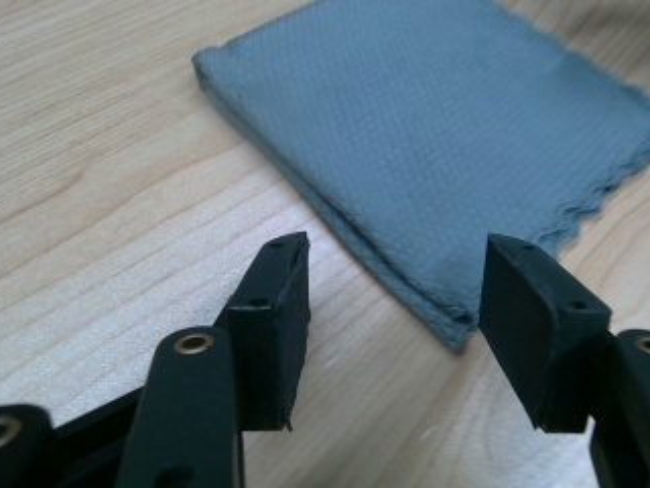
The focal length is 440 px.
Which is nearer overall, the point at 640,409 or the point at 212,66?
the point at 640,409

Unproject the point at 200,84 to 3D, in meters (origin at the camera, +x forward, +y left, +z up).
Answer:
(0.151, 0.042, 0.054)

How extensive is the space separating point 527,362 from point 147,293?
0.090m

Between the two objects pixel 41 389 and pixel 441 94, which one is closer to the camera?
pixel 41 389

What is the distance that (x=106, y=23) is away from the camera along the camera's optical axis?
0.540 feet

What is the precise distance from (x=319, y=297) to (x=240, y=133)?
6.1 centimetres

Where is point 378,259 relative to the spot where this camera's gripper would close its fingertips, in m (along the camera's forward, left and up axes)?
(0.009, 0.002, 0.003)

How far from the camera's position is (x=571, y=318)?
64mm

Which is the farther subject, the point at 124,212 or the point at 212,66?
the point at 212,66

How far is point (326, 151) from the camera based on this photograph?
138 mm

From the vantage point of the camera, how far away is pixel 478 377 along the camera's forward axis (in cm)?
10.7

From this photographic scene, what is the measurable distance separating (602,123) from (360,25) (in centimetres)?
9.6

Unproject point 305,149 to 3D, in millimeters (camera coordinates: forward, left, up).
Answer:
(137, 6, 29)

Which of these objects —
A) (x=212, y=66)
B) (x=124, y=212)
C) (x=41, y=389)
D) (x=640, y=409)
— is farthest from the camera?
(x=212, y=66)

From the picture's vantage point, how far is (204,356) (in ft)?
0.212

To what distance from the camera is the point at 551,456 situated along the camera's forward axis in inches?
3.89

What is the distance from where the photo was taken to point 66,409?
10.0cm

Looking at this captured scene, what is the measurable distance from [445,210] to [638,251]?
2.39 inches

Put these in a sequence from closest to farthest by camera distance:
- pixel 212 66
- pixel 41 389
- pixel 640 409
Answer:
1. pixel 640 409
2. pixel 41 389
3. pixel 212 66

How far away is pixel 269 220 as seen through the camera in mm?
127

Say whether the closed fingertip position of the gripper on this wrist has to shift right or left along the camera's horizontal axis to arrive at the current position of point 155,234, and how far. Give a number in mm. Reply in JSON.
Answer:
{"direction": "left", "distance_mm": 63}

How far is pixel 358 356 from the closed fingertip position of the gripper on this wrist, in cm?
2.2

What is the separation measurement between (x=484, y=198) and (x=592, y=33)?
11.1cm

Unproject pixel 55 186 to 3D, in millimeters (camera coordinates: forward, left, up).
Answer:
(129, 76, 16)

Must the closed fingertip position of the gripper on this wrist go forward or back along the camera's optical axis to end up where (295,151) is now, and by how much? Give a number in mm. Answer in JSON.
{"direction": "forward", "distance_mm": 23}

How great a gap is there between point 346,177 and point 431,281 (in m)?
0.041

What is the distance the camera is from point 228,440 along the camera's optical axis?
1.97 inches
